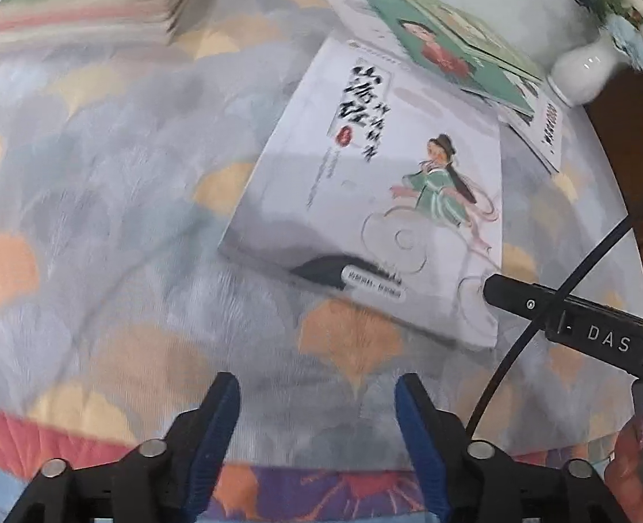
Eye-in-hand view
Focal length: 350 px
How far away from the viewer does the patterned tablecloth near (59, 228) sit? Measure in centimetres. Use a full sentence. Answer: The patterned tablecloth near (59, 228) sits 14.3 centimetres from the camera.
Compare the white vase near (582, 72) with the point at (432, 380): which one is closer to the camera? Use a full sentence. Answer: Looking at the white vase near (582, 72) and the point at (432, 380), what sits nearer the lens is the point at (432, 380).
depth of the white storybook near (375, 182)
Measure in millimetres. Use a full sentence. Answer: Seen from the camera, the white storybook near (375, 182) lies at a depth of 217 millimetres.
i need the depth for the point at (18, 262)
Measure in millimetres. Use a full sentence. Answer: Along the camera's viewing axis, the point at (18, 262) is 129 millimetres out.
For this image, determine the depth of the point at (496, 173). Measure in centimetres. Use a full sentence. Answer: From the lens, the point at (496, 173) is about 27.2 centimetres away.
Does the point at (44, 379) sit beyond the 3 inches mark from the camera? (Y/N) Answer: Y
